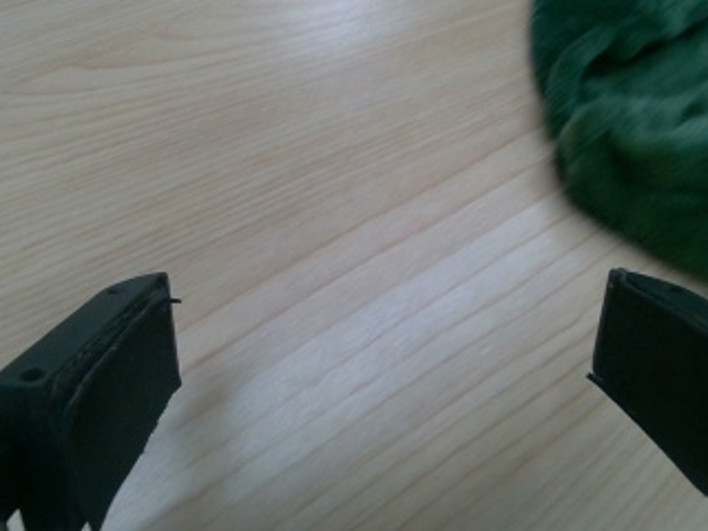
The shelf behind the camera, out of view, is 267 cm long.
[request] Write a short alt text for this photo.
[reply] A robot gripper's two dark jaws are open above a pale wood-grain surface, with soft fabric at the edge.
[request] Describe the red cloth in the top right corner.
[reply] The cloth in the top right corner is green, not red, and looks soft and crumpled.
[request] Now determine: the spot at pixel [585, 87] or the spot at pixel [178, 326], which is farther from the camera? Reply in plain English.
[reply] Farther: the spot at pixel [585, 87]
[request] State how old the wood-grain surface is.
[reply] Can't tell from the photo.
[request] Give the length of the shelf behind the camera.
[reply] The shelf behind the camera is 267 cm long.
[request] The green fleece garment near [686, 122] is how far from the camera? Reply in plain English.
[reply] Looks like 14.1 cm.
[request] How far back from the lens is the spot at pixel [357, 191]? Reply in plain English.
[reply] About 14.8 cm from the camera.
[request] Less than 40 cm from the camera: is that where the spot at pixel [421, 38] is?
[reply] yep
